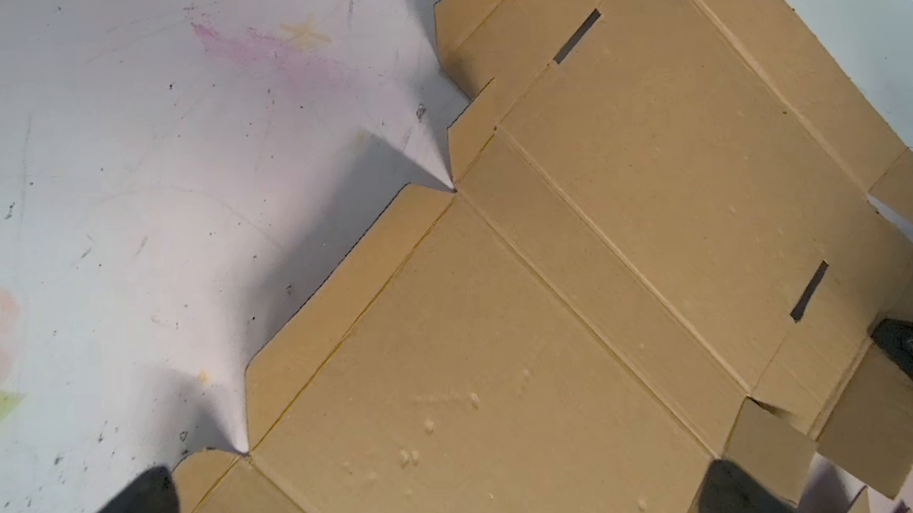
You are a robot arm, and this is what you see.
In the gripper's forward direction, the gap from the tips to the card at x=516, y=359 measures 13 cm.
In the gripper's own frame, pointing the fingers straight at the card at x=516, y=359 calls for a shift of 4 cm right and 10 cm down.
